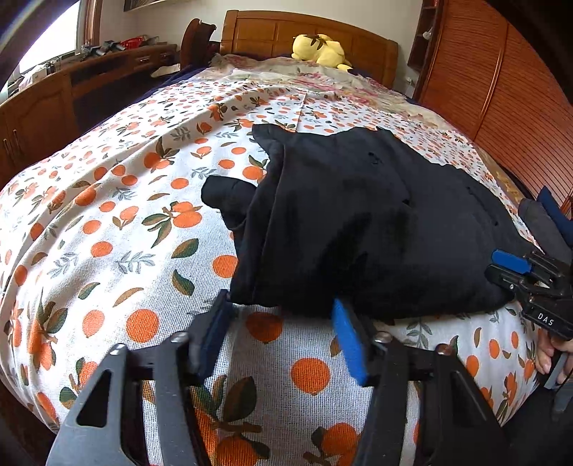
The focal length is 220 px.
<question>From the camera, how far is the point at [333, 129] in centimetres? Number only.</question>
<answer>39.1</answer>
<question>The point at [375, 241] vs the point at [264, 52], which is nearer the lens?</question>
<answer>point at [375, 241]</answer>
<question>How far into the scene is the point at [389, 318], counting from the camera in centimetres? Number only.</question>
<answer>12.7</answer>
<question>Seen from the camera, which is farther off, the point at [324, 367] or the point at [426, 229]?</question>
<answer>point at [426, 229]</answer>
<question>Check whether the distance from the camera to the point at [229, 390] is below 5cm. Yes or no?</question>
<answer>no</answer>
